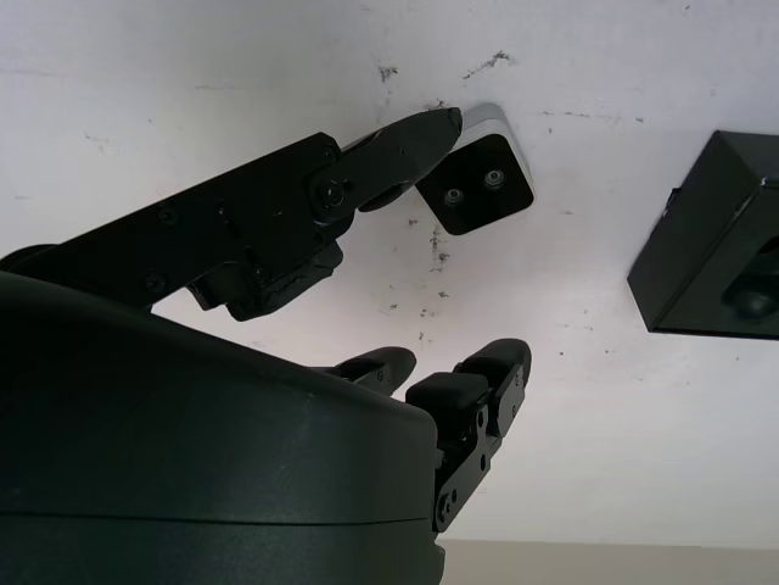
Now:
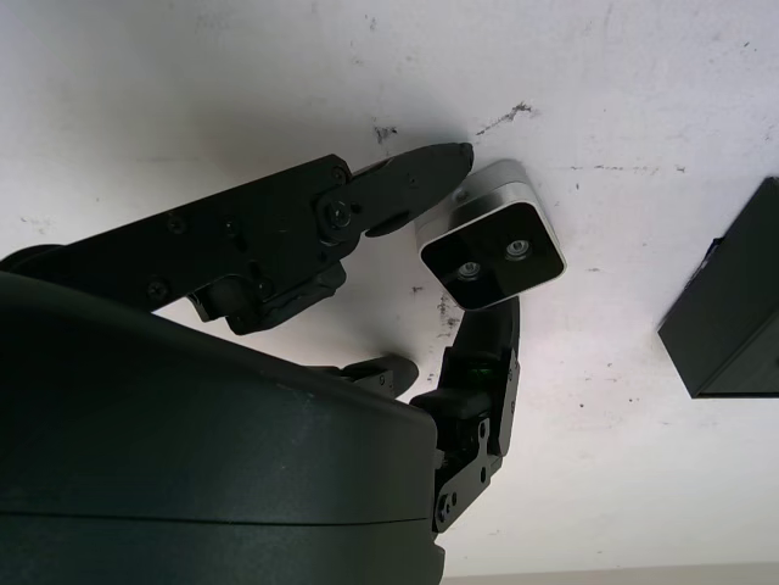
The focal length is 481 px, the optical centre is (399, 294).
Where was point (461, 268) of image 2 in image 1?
[447, 195]
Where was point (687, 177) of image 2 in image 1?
[645, 127]
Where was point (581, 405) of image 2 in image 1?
[561, 353]
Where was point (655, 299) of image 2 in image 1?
[623, 246]
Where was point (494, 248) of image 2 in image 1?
[474, 175]
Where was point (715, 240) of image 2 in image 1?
[673, 190]
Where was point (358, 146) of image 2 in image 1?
[365, 85]
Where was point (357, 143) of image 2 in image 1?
[364, 82]
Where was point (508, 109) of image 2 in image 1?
[489, 56]
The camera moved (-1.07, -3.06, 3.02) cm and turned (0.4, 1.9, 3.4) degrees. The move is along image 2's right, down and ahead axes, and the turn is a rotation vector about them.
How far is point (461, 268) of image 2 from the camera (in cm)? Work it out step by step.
Same point in image 1: (447, 195)
Lens distortion: small
Corrected for the turn = (447, 195) rotated by (-0.4, -1.9, -3.4) degrees = (425, 197)
Disparity in y = 197 - 268 = -71 px
Pixels from centre = 197 - 294 = -97 px
Depth = (focal length * move down - pixels from centre * move ahead) / disparity = (481 * (-3.06) - (-97) * 3.02) / (-71) = (-1471.86 - (-292.94)) / (-71) = -1178.92 / (-71) = 16.6 cm
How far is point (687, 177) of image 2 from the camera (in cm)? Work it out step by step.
Same point in image 1: (645, 127)
Lens distortion: small
Corrected for the turn = (645, 127) rotated by (-0.4, -1.9, -3.4) degrees = (615, 120)
Disparity in x = 615 - 687 = -72 px
Pixels from centre = 615 - 399 = 216 px
Depth = (focal length * move right - pixels from centre * move ahead) / disparity = (481 * (-1.07) - 216 * 3.02) / (-72) = (-514.67 - 652.32) / (-72) = -1166.99 / (-72) = 16.2 cm
